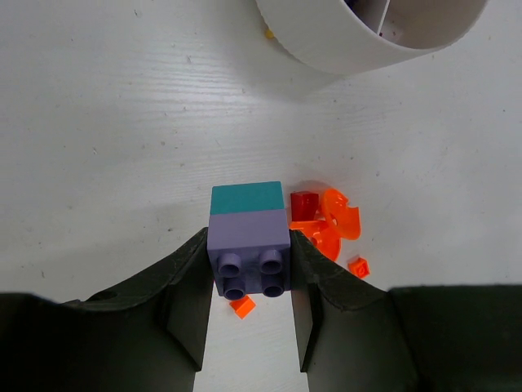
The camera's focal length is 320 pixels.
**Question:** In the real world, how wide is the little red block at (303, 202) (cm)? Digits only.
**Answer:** 2.4

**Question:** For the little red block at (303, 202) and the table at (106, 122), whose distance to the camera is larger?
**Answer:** little red block

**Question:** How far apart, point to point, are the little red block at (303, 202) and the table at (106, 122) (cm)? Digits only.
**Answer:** 15.4

